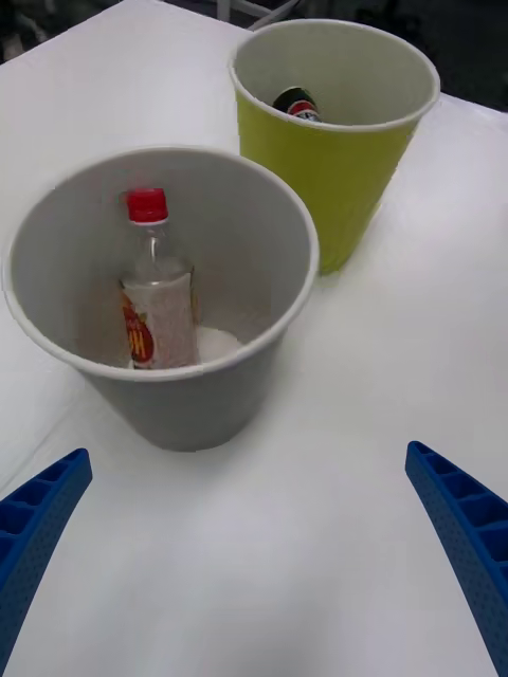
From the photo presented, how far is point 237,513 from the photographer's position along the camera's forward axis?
0.399 m

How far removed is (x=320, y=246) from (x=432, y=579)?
1.204 feet

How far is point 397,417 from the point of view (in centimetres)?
45.4

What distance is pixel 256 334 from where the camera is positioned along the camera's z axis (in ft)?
1.489

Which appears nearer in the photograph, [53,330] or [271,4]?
[53,330]

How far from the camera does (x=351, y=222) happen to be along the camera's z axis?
483mm

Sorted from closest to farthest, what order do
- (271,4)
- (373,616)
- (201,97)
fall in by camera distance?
(373,616) → (201,97) → (271,4)

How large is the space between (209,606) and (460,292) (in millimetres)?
467

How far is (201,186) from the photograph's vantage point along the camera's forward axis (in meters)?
0.353

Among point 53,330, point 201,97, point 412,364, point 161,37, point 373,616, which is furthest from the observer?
point 161,37

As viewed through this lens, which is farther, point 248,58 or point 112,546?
point 248,58

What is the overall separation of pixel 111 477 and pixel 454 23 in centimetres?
306.5

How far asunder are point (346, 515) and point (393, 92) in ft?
1.521

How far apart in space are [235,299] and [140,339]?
0.122 metres

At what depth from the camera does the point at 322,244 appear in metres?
0.504

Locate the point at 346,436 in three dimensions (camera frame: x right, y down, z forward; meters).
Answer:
(0.100, 0.102, 0.441)

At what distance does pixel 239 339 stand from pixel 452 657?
13.87 inches

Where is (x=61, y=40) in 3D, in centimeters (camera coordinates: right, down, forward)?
(-37.9, -59.7, 81.9)

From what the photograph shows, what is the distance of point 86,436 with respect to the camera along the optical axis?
1.413ft

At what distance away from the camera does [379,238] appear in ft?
1.923

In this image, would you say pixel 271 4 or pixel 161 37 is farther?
pixel 271 4

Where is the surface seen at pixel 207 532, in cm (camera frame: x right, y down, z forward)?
(-4.2, 18.1, 38.9)

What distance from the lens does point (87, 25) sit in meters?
0.854
